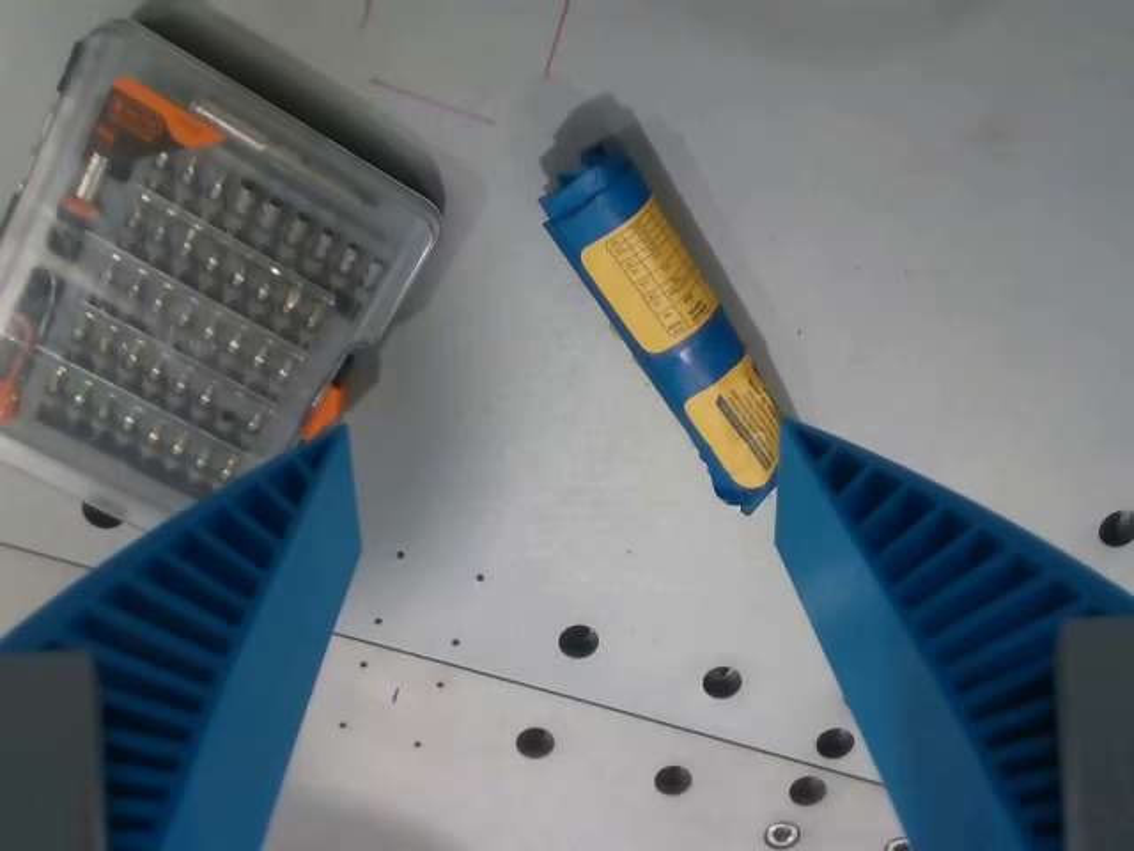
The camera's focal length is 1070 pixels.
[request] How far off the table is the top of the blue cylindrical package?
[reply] ~30 millimeters
